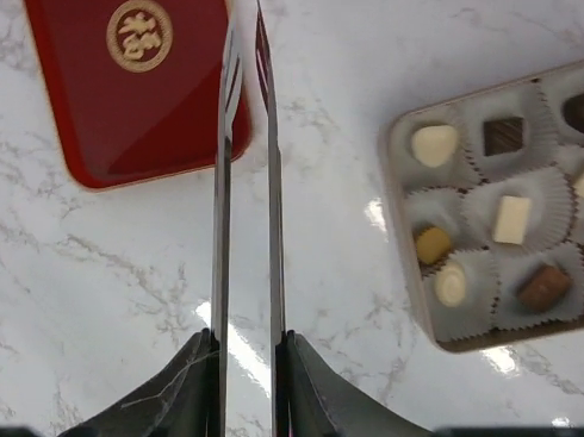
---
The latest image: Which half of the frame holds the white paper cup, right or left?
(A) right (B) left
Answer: (A) right
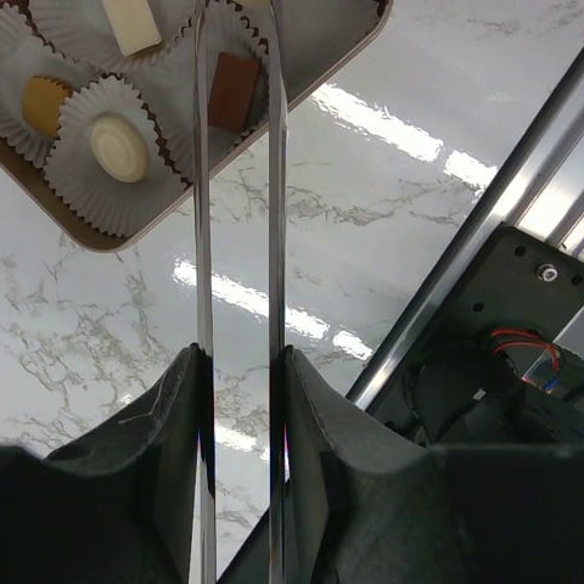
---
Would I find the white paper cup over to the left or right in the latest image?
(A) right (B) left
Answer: (B) left
